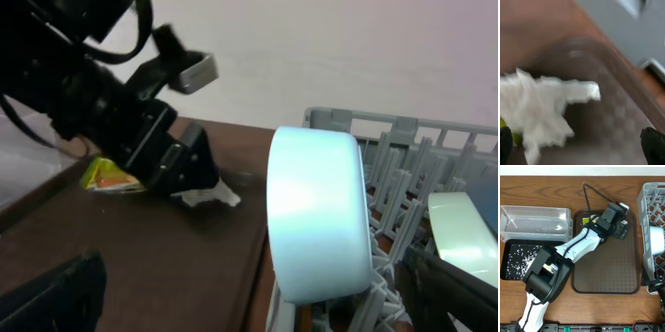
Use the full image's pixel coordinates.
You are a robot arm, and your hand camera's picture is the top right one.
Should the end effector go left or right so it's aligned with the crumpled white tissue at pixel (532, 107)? Left.
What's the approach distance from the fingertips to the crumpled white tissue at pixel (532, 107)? 4.3cm.
